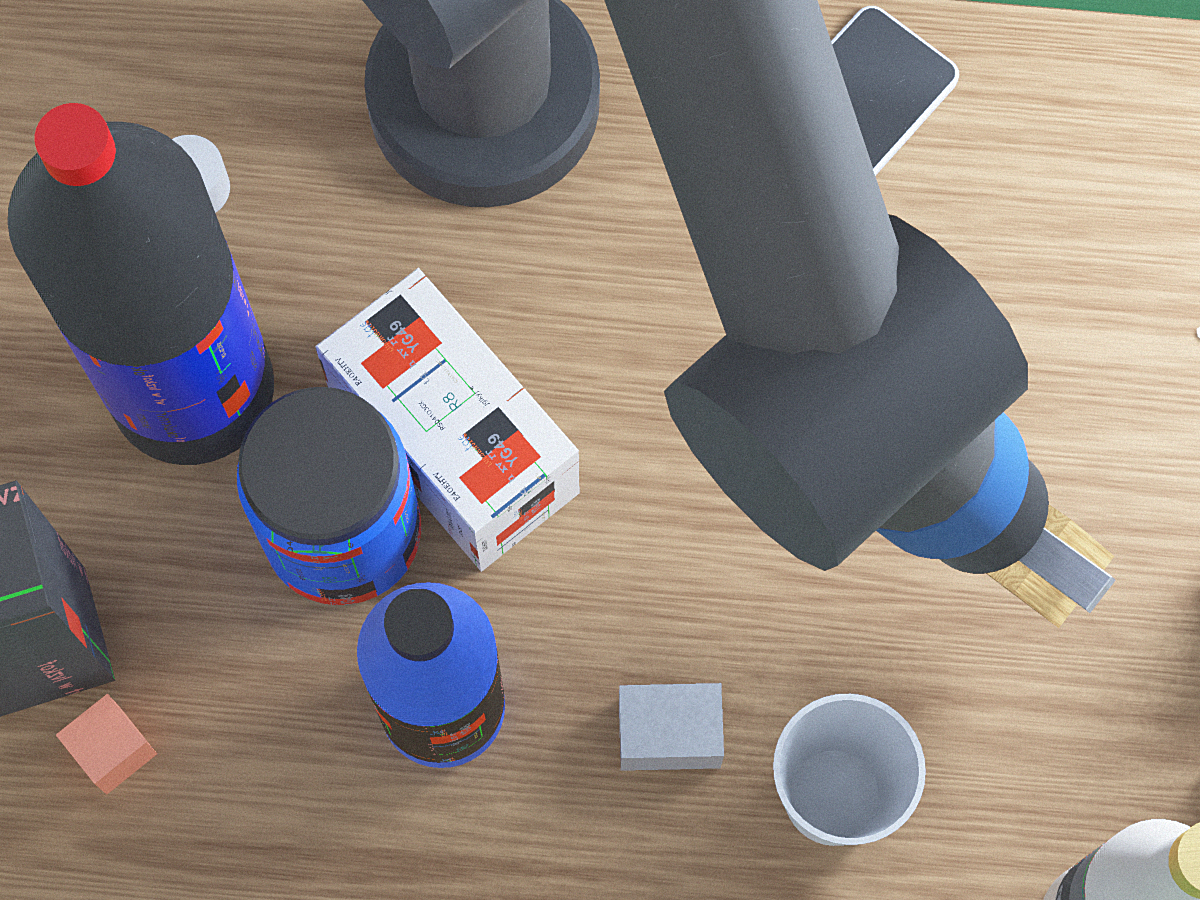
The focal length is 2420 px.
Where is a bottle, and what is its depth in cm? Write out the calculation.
Location: (433, 674)
Opposite edges: (367, 688), (498, 662)
Size in pixels = sqrt((498 - 367)^2 + (688 - 662)^2) = 134 px
Physical size ≈ 6.1 cm
Distance from the camera = focal length * physical size / size in pixels = 2420 * 6.1 / 134 = 110.2 cm
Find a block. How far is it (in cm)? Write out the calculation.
Location: (671, 726)
Opposite edges: (620, 727), (722, 725)
Size in pixels = sqrt((722 - 620)^2 + (727 - 725)^2) = 102 px
Physical size ≈ 5.0 cm
Distance from the camera = focal length * physical size / size in pixels = 2420 * 5.0 / 102 = 118.6 cm
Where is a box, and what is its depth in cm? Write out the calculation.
Location: (455, 418)
Opposite edges: (361, 311), (540, 523)
Size in pixels = sqrt((540 - 361)^2 + (523 - 311)^2) = 277 px
Physical size ≈ 14.3 cm
Distance from the camera = focal length * physical size / size in pixels = 2420 * 14.3 / 277 = 124.9 cm
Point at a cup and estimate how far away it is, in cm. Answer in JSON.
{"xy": [848, 770], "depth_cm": 121.7}
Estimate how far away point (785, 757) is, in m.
1.165
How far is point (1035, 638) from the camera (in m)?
1.242
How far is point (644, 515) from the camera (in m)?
1.261
